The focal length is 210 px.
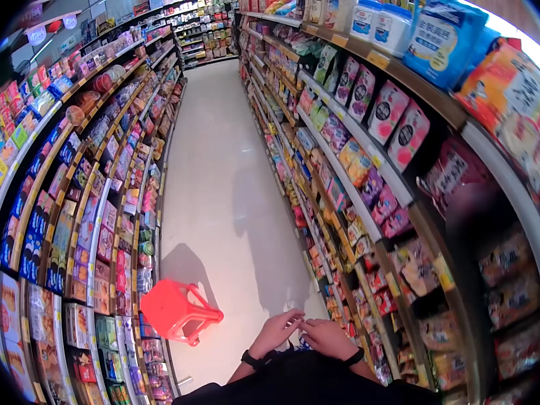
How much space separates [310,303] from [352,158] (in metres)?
1.163

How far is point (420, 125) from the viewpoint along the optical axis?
0.399 meters

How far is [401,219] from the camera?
0.556 metres

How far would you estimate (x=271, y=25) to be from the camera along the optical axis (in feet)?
4.384

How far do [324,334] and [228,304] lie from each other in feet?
4.034

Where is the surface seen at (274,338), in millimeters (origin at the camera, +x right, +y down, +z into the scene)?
(9, 323, 414)

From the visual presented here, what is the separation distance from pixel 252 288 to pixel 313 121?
4.157 feet

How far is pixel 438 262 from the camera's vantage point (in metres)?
0.370

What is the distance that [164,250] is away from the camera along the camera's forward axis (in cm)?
179.0

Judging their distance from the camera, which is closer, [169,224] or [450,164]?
[450,164]

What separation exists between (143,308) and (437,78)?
1664 millimetres

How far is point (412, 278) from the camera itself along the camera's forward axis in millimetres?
512

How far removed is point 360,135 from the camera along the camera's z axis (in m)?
0.620

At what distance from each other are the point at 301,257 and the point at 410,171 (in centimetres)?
125.6

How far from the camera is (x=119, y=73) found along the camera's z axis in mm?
1252

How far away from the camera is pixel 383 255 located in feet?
2.066

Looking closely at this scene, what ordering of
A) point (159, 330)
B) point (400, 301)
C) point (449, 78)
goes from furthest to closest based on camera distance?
point (159, 330)
point (400, 301)
point (449, 78)

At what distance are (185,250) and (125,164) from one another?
0.955 meters

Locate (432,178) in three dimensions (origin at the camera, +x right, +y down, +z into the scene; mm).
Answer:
(449, -68, 441)

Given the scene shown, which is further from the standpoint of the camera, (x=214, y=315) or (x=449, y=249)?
(x=214, y=315)

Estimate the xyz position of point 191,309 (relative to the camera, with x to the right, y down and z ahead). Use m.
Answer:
(-0.477, 0.636, 1.058)

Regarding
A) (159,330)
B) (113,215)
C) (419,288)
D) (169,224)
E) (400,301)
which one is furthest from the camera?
(169,224)

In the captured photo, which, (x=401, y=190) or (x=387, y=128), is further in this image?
(x=387, y=128)
